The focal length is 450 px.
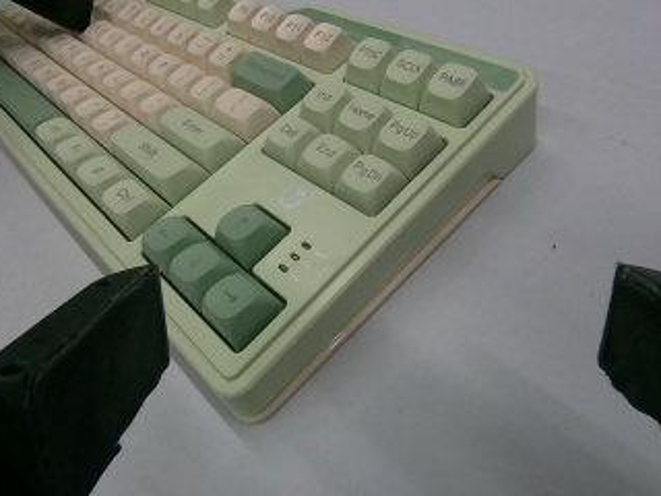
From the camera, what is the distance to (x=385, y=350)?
13.8 centimetres

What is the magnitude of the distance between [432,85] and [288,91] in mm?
58

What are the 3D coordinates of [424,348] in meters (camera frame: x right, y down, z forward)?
(0.029, 0.031, 0.136)

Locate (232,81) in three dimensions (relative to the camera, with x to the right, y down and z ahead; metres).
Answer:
(-0.042, -0.072, 0.193)

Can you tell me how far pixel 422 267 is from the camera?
154mm

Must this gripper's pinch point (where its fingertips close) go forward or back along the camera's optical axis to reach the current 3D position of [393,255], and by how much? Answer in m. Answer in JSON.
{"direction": "forward", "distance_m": 0.027}

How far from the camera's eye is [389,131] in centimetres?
14.6

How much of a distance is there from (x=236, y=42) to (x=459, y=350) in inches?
6.94

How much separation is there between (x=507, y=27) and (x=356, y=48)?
0.357 ft

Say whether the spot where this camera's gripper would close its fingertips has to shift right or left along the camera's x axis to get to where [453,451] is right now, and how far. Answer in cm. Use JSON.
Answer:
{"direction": "right", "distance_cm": 2.1}

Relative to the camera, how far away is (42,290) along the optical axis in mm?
181

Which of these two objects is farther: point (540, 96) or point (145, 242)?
point (540, 96)

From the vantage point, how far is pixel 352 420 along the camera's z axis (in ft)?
0.418

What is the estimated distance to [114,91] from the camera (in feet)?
0.686

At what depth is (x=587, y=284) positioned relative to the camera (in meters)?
0.138

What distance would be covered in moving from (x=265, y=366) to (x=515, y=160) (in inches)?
4.73

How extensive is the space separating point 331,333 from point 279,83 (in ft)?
0.336

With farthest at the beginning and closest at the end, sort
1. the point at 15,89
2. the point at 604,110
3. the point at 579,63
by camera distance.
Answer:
the point at 15,89 > the point at 579,63 > the point at 604,110

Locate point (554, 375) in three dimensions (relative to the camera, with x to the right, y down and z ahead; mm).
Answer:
(63, 36, 124)

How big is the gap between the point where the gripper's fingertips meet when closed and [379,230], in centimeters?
2.8

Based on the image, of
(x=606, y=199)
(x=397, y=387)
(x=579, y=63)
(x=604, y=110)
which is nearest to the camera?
(x=397, y=387)

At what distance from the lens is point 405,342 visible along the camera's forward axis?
0.139 m

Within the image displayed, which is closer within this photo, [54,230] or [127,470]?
[127,470]

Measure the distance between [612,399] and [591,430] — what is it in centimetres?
1.1

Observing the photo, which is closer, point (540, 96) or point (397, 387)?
point (397, 387)

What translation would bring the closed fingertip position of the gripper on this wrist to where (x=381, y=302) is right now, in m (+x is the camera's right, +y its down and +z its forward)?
(0.005, 0.009, 0.033)

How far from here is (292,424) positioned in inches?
5.11
